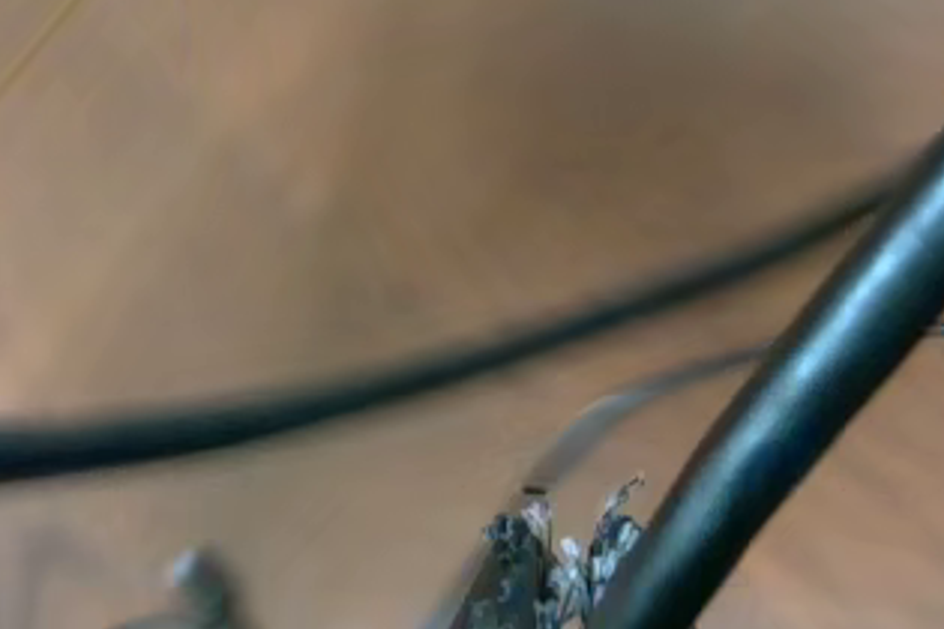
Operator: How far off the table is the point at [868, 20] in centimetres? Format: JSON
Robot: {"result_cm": 0.0}
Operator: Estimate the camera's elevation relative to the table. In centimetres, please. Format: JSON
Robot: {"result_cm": 26.8}
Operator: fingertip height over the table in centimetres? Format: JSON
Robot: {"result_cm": 18.5}
